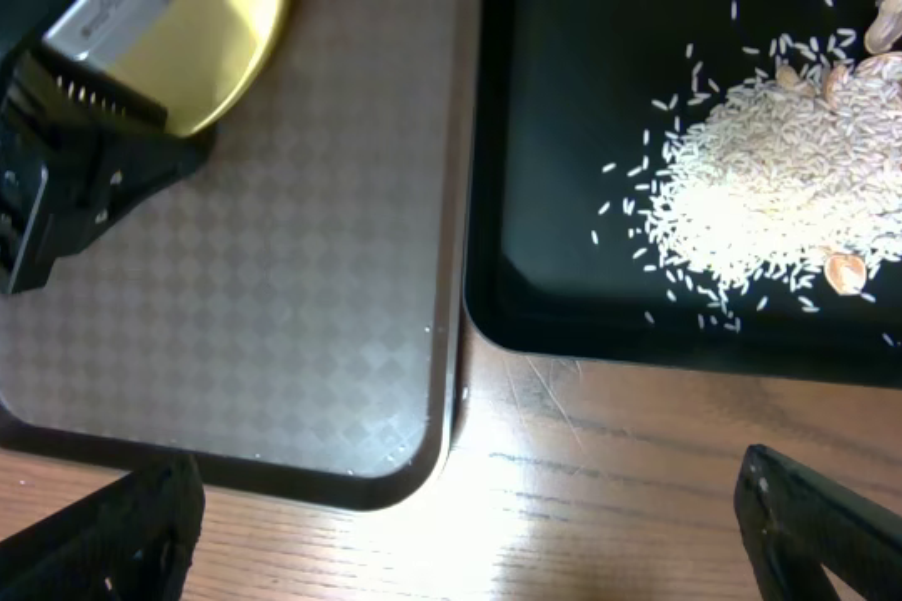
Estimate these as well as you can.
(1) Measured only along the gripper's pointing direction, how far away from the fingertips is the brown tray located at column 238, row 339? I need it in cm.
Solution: 18.1 cm
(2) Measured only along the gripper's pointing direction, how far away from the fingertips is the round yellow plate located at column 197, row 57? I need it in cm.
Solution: 22.4 cm
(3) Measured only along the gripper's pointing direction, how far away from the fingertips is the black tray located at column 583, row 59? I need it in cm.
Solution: 19.4 cm
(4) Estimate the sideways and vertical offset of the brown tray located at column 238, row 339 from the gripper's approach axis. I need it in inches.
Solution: left: 4.7 in; down: 2.7 in
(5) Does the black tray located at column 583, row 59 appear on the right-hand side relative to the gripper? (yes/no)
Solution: yes
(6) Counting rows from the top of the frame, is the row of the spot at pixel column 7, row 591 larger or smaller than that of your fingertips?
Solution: larger
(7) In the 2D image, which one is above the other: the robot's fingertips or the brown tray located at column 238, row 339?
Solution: the brown tray located at column 238, row 339
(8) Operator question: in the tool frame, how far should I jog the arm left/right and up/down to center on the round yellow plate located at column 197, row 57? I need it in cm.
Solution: left: 13.2 cm; up: 6.9 cm
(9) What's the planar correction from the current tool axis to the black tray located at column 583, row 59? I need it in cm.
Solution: right: 5.5 cm; up: 6.8 cm
